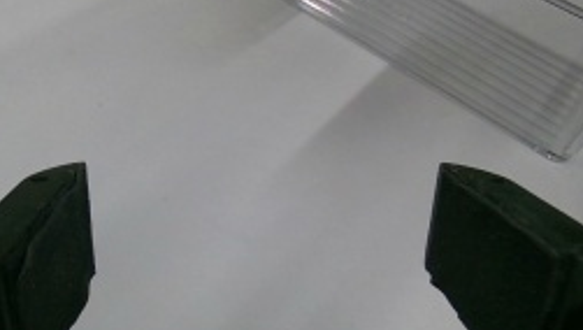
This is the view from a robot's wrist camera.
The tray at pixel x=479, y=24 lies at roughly 35.5 centimeters from the camera.
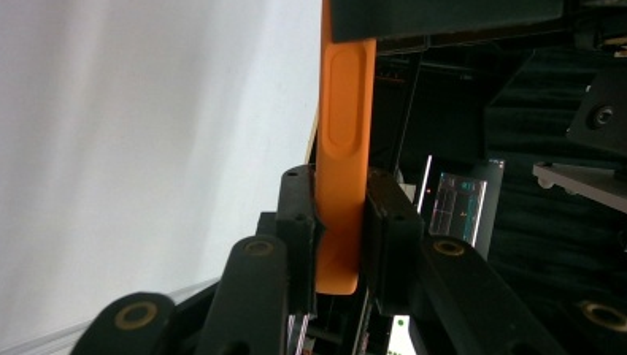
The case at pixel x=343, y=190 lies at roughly 8.5 centimeters from the camera.
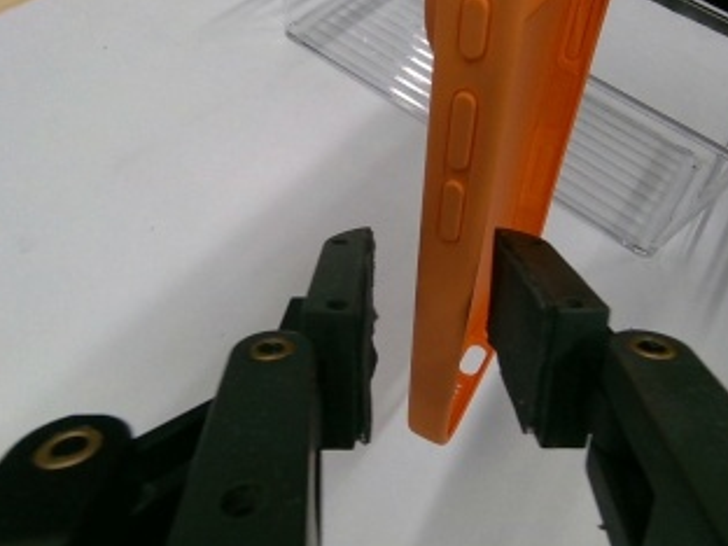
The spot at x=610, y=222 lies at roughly 26.0 centimeters from the camera.
